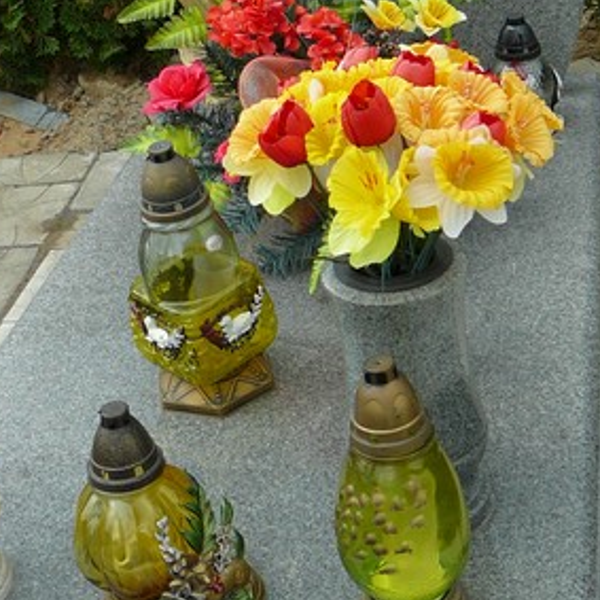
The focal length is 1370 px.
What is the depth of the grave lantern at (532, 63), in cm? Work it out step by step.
Edges: (505, 20), (554, 110)
Actual size ~ 16.8 cm
Size in pixels = sqrt((554 - 505)**2 + (110 - 20)**2) = 102 px
Distance = focal length * actual size / size in pixels = 1370 * 16.8 / 102 = 225.6 cm
